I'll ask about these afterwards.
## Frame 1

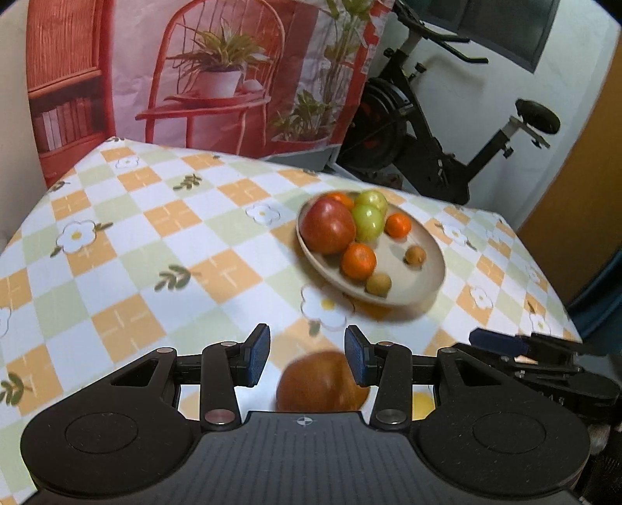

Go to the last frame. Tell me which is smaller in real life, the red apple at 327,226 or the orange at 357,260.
The orange

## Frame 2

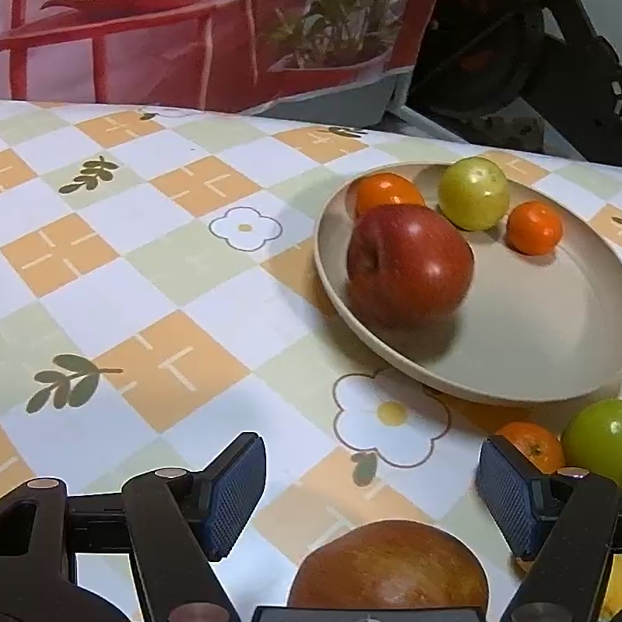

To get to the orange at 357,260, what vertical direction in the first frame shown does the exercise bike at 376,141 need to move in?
Down

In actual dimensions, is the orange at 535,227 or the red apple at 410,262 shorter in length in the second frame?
The orange

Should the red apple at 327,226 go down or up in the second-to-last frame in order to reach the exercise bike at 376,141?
Up

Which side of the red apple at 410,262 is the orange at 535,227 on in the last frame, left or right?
Right

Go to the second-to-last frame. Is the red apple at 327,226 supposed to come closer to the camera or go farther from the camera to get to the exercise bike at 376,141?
Farther

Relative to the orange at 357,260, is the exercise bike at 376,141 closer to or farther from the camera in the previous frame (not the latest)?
Farther

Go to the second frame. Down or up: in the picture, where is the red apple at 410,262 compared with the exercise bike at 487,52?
Down

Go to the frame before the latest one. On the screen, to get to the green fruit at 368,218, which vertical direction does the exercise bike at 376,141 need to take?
Down

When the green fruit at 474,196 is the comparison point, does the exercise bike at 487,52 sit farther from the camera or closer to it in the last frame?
Farther

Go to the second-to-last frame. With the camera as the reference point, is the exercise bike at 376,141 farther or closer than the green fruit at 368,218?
Farther

